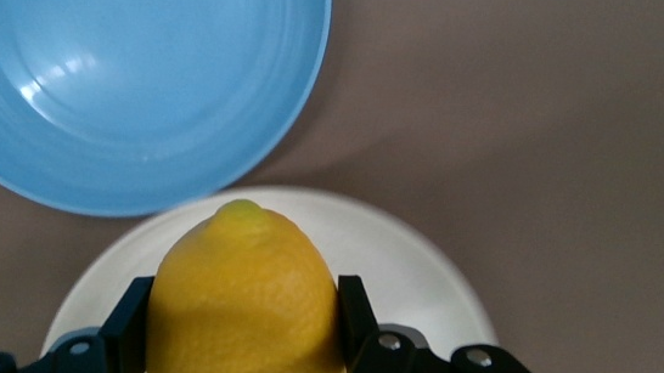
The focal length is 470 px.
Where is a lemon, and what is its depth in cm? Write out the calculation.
Position in the image: (241, 309)
Endpoints: (148, 307), (337, 307)
Size in the image = 337 − 148 = 189 px
Actual size ≈ 5.4 cm
Distance from the camera = focal length × actual size ÷ size in the image = 470 × 5.4 ÷ 189 = 13.4 cm
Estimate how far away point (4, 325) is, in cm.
24.8
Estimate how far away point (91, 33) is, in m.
0.23
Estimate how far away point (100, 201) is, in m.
0.22
